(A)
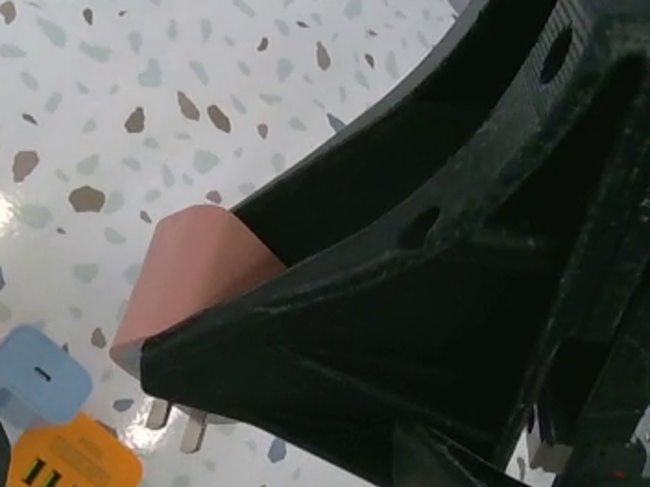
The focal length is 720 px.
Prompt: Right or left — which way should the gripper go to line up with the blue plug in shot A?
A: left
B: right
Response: A

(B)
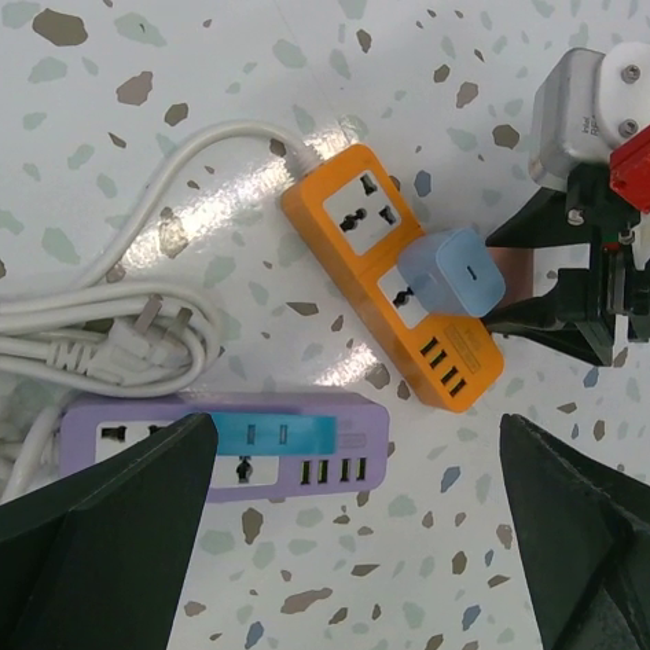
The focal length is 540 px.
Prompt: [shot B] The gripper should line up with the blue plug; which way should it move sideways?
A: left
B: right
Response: B

